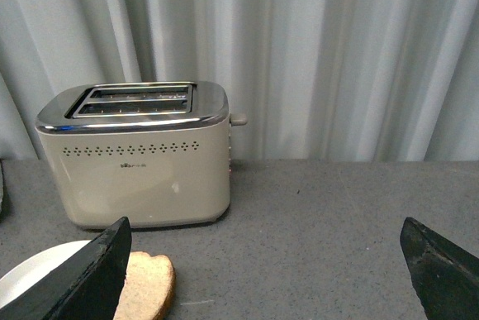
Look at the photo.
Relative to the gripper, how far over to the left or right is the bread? Left by 103 millimeters.
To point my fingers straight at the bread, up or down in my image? Down.
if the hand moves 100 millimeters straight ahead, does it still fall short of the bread Yes.
